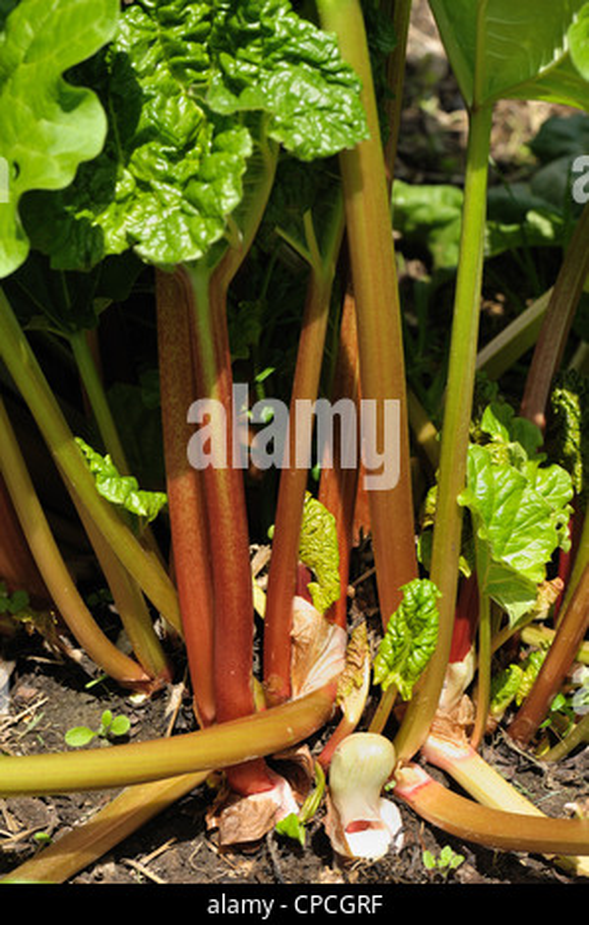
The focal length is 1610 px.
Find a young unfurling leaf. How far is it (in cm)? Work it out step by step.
Pixel: (515, 510)
Edge pixels: (505, 406), (521, 616)
Apparent size = √((521 - 505)² + (616 - 406)²) = 211 px
True size ≈ 11.8 cm
Depth = focal length · true size / apparent size = 1610 · 11.8 / 211 = 90.0 cm
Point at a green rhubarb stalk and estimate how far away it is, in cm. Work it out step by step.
Pixel: (456, 431)
Edge pixels: (408, 756), (485, 107)
Apparent size = √((485 - 408)² + (756 - 107)²) = 654 px
True size ≈ 36.0 cm
Depth = focal length · true size / apparent size = 1610 · 36.0 / 654 = 88.6 cm
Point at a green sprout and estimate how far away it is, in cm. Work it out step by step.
Pixel: (101, 733)
Edge pixels: (65, 740), (129, 721)
Apparent size = √((129 - 65)² + (740 - 721)²) = 67 px
True size ≈ 4.0 cm
Depth = focal length · true size / apparent size = 1610 · 4.0 / 67 = 96.1 cm
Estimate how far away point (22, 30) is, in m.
0.79
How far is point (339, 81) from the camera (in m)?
0.79
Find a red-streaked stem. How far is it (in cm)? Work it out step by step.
Pixel: (225, 518)
Edge pixels: (205, 270), (245, 794)
Apparent size = √((245 - 205)² + (794 - 270)²) = 526 px
True size ≈ 29.2 cm
Depth = focal length · true size / apparent size = 1610 · 29.2 / 526 = 89.4 cm
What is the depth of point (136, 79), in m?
0.83
